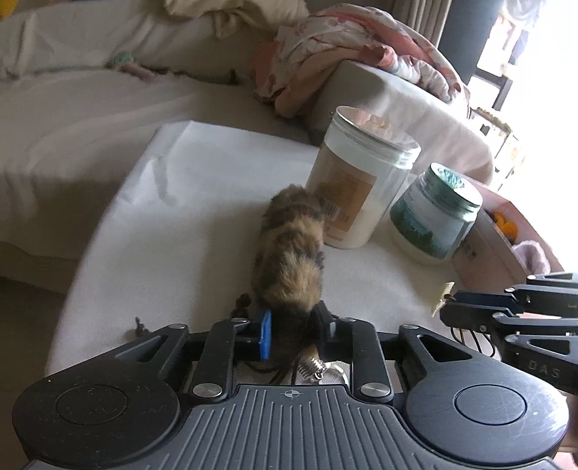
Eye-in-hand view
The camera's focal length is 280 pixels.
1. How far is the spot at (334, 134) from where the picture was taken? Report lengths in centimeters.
approx. 20.1 cm
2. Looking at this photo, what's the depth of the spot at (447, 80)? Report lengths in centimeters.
approx. 47.5 cm
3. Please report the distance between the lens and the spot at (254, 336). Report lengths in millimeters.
approx. 97 mm
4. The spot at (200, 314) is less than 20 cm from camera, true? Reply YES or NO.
YES
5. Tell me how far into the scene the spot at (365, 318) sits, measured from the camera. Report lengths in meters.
approx. 0.193 m
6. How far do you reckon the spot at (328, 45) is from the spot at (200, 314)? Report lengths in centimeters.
approx. 62.0 cm
